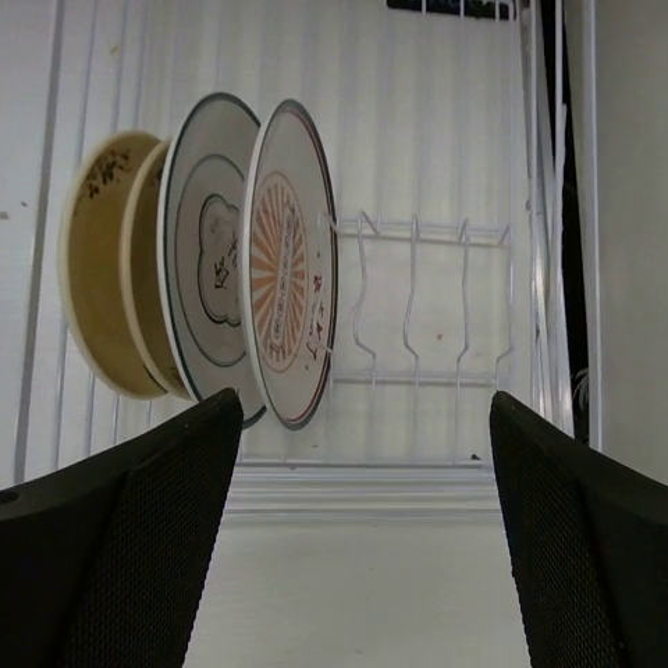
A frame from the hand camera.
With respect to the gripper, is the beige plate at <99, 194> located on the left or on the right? Going by the photo, left.
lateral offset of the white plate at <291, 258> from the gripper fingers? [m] Roughly 0.053 meters to the left.
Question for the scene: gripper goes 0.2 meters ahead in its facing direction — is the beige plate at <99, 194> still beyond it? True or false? false
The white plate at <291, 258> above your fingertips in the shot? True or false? True.
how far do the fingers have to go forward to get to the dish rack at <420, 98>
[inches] 13.5 inches more.
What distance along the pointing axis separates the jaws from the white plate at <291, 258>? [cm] Close to 16.2 centimeters.
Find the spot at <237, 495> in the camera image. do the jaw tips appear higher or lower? In the camera image, the jaw tips appear higher than the spot at <237, 495>.
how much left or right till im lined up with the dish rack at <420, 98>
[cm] Around 3.0 centimeters to the right.
